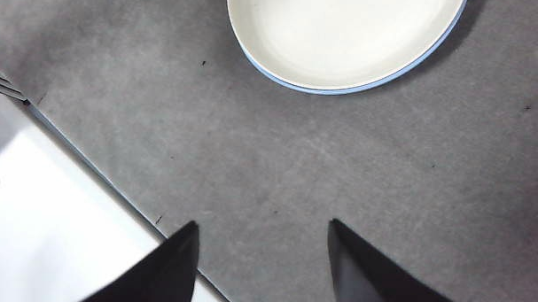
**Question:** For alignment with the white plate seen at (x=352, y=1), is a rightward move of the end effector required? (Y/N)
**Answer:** Y

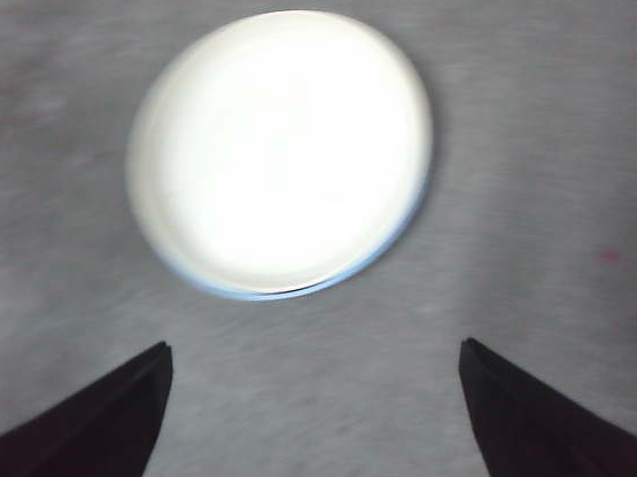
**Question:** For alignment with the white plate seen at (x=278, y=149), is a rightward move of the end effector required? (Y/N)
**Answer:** N

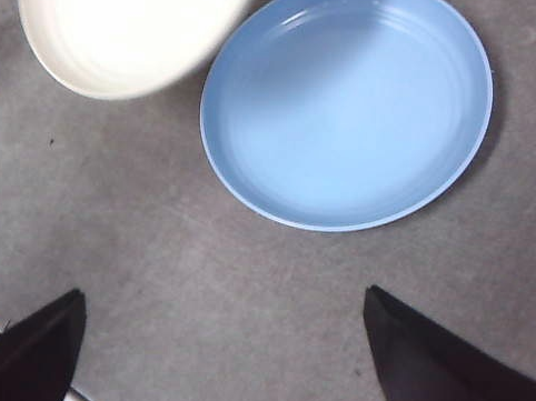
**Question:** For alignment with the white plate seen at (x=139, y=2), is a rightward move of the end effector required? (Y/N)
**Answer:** N

